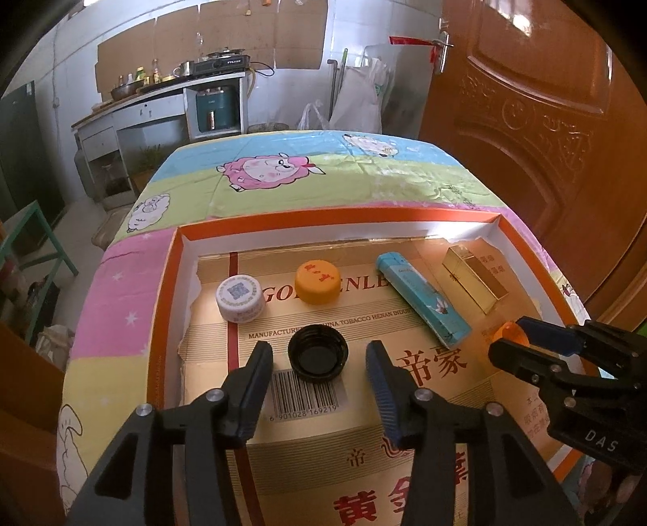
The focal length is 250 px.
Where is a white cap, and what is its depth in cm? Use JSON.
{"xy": [239, 294], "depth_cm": 14.0}
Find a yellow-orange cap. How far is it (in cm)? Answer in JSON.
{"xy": [318, 280], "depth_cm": 15.3}
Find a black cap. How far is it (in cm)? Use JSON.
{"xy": [318, 351], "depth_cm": 12.6}
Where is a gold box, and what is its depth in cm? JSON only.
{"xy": [470, 272], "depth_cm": 16.4}
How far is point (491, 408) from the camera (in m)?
0.06
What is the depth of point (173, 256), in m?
0.14
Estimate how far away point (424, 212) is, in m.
0.19
